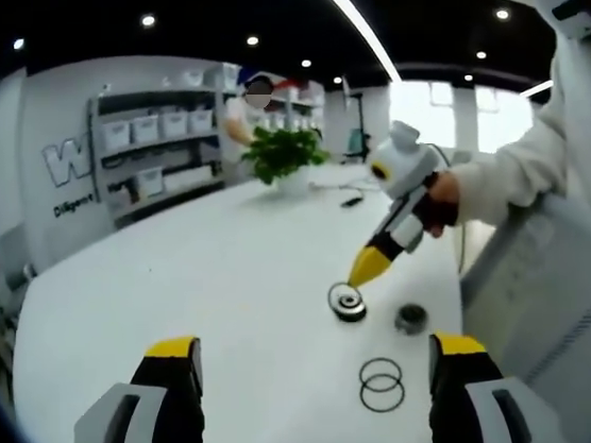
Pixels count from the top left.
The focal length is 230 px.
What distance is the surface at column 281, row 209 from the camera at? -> about 78.0 cm
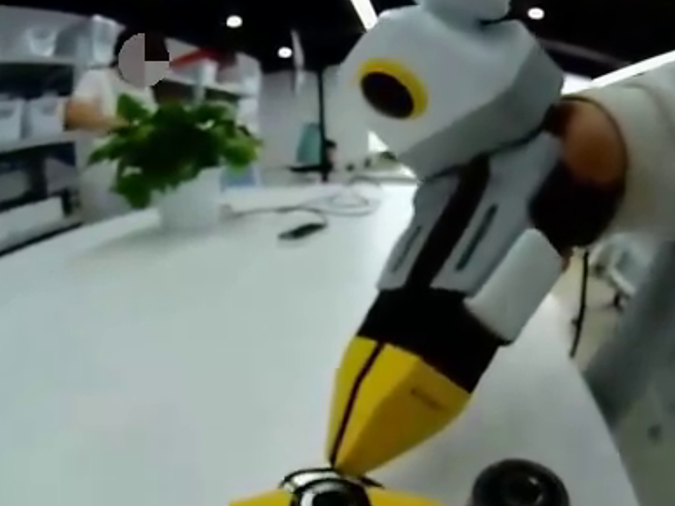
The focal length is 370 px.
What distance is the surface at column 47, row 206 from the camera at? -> about 198.8 cm
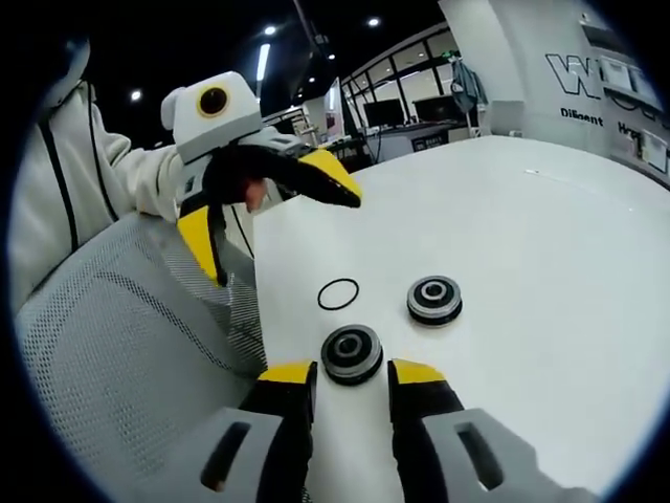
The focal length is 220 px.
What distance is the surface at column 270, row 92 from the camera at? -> about 363.8 cm
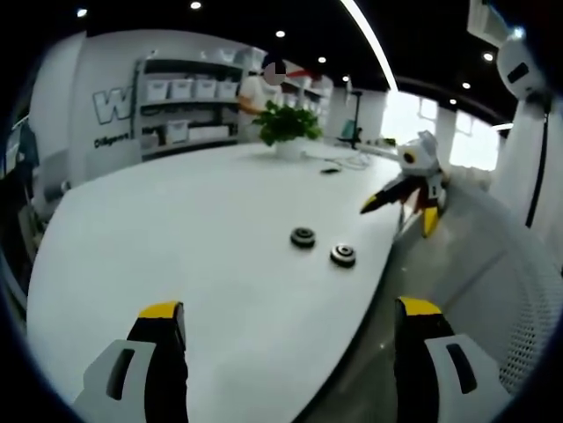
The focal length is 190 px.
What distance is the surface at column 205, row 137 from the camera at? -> about 234.6 cm
